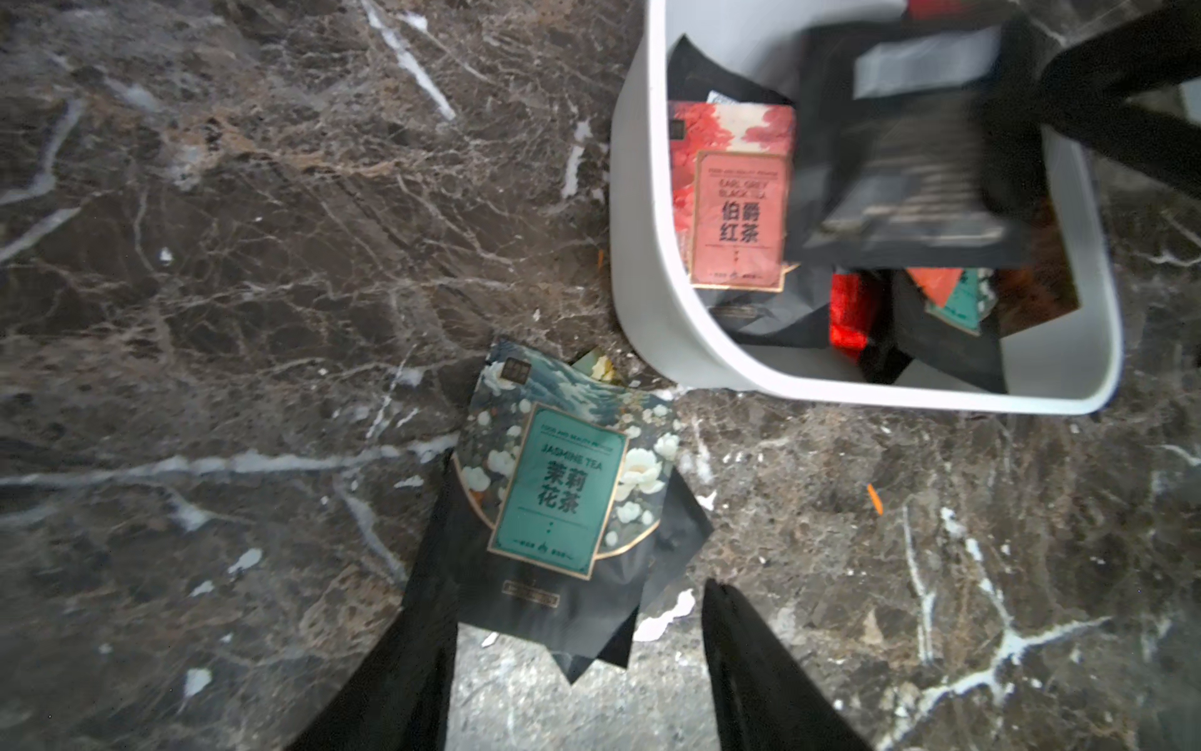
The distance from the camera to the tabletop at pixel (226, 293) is 13.7 centimetres.
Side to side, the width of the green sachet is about 7.7 centimetres.
